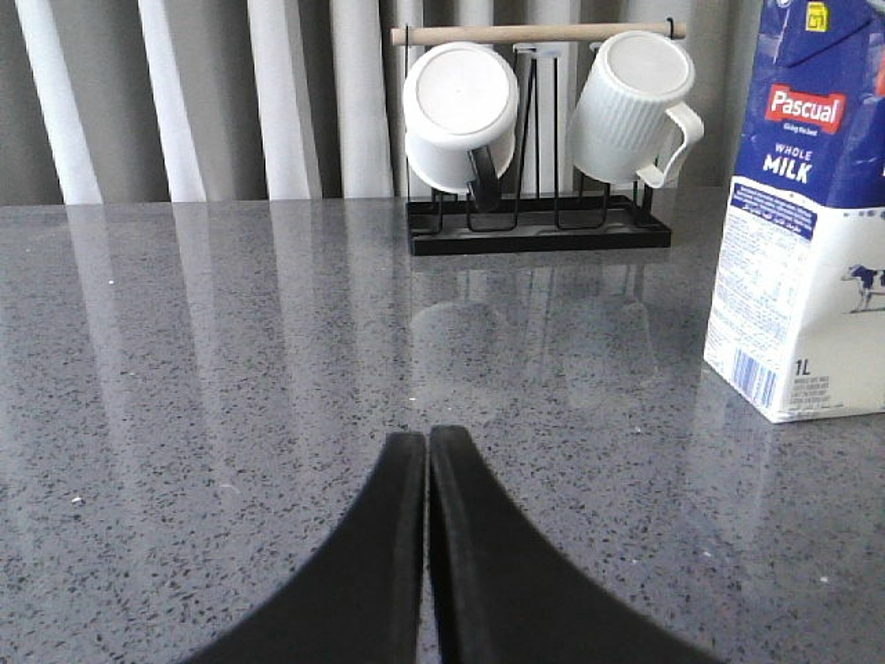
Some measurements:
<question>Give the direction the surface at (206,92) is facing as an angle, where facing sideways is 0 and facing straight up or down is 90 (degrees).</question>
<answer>0</answer>
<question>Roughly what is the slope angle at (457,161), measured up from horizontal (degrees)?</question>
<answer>40</answer>
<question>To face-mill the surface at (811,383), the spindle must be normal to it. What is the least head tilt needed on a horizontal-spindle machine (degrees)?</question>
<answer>2</answer>
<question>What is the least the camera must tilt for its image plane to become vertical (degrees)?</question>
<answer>26</answer>
